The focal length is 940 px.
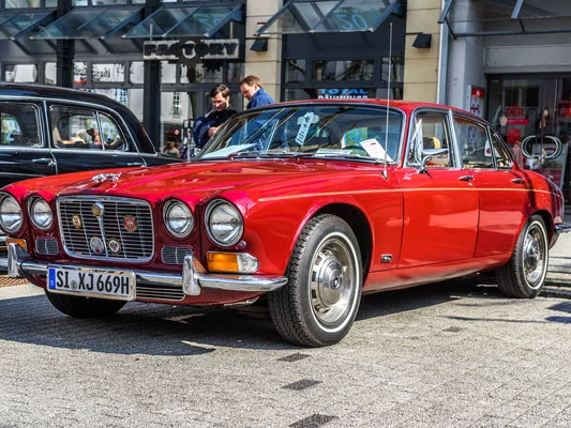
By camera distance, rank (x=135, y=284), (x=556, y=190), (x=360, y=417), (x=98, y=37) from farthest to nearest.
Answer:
(x=98, y=37), (x=556, y=190), (x=135, y=284), (x=360, y=417)

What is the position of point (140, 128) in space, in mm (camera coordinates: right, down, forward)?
(-1504, -886, 9789)

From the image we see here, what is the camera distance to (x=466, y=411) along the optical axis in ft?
13.8

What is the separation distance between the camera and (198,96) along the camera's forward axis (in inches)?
799

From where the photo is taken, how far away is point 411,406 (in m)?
4.29

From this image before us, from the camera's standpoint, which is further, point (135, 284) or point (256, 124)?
point (256, 124)

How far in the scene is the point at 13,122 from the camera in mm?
8661

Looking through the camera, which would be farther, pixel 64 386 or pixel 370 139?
pixel 370 139

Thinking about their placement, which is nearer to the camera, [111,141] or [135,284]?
[135,284]

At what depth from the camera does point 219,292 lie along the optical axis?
16.9ft

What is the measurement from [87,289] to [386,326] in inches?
81.3

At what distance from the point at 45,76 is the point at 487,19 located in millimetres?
10698

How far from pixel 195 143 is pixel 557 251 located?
440 centimetres

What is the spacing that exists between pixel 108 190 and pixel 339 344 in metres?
1.66

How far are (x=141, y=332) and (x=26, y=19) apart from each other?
57.6 ft

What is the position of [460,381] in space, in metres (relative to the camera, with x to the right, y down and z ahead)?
(0.89, 0.85, 4.79)

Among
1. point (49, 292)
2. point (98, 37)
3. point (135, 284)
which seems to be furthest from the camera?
point (98, 37)

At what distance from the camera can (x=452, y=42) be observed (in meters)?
17.3

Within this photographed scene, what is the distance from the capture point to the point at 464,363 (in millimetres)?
5241

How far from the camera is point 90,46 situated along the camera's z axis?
70.9ft

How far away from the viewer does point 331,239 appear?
5534 mm

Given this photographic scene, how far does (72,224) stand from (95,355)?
0.87 m

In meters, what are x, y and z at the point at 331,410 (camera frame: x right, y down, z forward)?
(0.20, 0.87, 4.18)
